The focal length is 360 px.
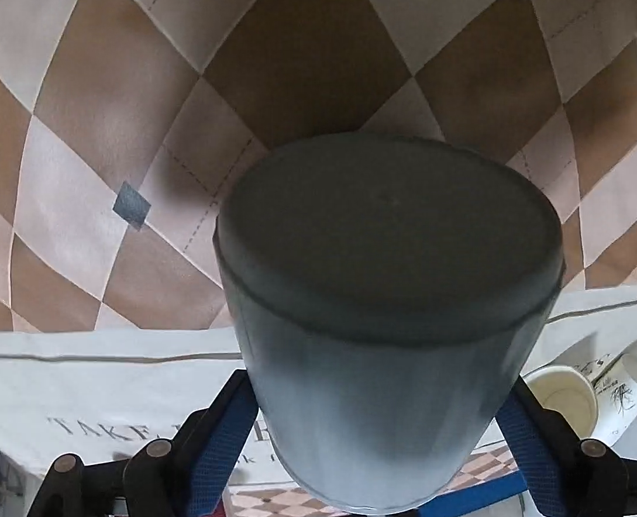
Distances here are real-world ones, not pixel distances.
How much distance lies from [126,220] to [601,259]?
22.7 cm

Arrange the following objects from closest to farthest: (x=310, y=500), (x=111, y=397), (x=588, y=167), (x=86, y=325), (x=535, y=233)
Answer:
(x=535, y=233) → (x=588, y=167) → (x=86, y=325) → (x=111, y=397) → (x=310, y=500)

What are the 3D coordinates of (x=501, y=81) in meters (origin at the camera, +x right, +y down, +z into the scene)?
(0.056, -0.058, 0.094)

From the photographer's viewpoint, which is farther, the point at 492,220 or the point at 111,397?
the point at 111,397

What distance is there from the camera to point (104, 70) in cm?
8.1

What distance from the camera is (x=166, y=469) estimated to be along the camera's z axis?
0.07 metres

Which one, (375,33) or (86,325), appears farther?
(86,325)

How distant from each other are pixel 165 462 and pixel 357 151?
92 millimetres

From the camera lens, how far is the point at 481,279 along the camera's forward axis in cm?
5.8

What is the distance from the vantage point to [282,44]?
8.5 centimetres

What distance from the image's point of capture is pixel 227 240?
0.07 metres

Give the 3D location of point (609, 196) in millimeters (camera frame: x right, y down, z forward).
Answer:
(134, -32, 127)

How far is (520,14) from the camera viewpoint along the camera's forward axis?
79mm

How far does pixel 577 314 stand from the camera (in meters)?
0.18

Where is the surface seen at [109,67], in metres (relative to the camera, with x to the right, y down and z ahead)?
(-0.063, -0.055, 0.080)

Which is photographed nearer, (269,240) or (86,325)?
(269,240)

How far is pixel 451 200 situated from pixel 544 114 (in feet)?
0.22

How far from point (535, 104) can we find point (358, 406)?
0.364ft

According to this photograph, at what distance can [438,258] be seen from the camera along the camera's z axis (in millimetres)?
62

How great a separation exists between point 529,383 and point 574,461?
0.21 metres

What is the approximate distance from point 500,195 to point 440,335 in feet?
0.14

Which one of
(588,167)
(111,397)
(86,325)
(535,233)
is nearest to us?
(535,233)

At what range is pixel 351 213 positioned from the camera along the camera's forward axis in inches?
2.86
